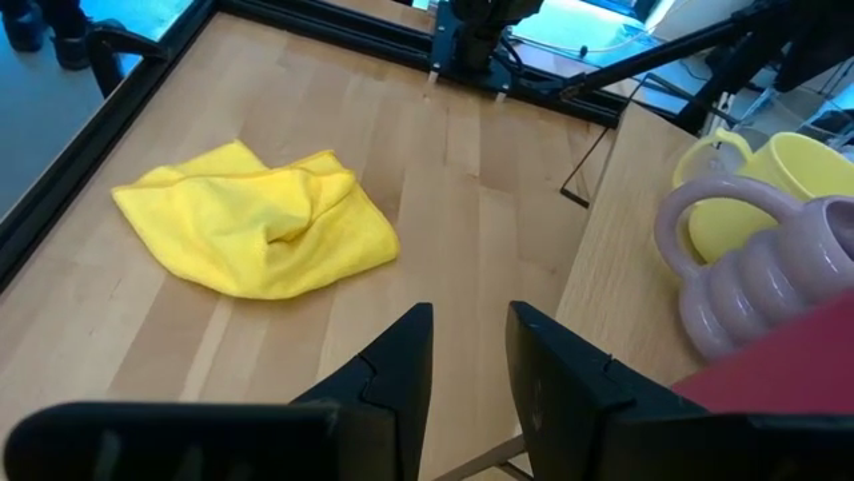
Is the yellow cloth located at (259, 231) narrower than a width of 87 millimeters? (yes/no) -> No
With the yellow-green mug as the reference, is the yellow cloth located at (259, 231) to its left or right in the image? -> Left
